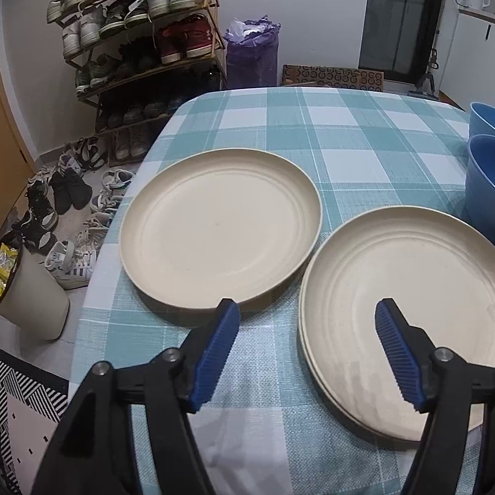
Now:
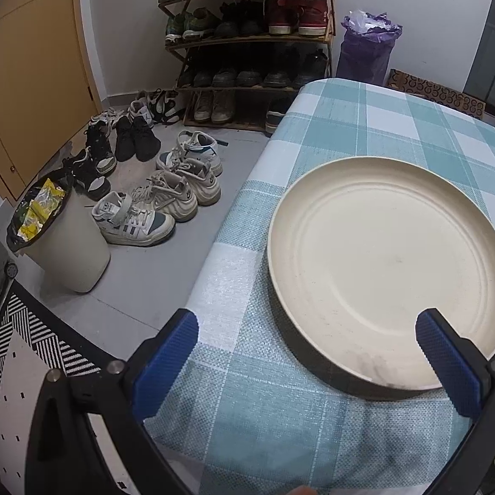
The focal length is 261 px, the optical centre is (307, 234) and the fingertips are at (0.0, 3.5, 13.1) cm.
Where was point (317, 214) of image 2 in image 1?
[159, 208]
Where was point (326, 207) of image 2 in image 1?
[164, 202]
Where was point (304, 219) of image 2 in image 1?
[149, 214]
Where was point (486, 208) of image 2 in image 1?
[324, 162]
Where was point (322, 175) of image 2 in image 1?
[163, 180]
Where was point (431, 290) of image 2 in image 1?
[249, 238]
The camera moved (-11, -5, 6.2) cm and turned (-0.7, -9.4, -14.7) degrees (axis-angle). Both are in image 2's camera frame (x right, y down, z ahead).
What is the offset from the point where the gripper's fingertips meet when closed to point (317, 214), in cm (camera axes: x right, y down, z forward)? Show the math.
In image 1: (159, 208)
Lens distortion: too large to triangulate
Estimated depth ≈ 20.4 cm
Right of the camera = (x − centre x) × depth ÷ focal length = (317 − 307) × 20.4 ÷ 261 = 0.8 cm
Down from the camera = (y − centre y) × depth ÷ focal length = (214 − 234) × 20.4 ÷ 261 = -1.6 cm
Offset = (right, down, depth) − fingertips = (0.8, -1.6, 20.4) − (0.0, 3.5, 13.1) = (0.8, -5.1, 7.3) cm
Between the fingers? no
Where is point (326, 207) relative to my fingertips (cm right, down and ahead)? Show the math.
In image 1: (164, 202)
Lens distortion: too large to triangulate
Estimated depth ≈ 20.9 cm
Right of the camera = (x − centre x) × depth ÷ focal length = (326 − 307) × 20.9 ÷ 261 = 1.5 cm
Down from the camera = (y − centre y) × depth ÷ focal length = (207 − 234) × 20.9 ÷ 261 = -2.2 cm
Offset = (right, down, depth) − fingertips = (1.5, -2.2, 20.9) − (0.0, 3.5, 13.1) = (1.5, -5.7, 7.8) cm
Between the fingers? no
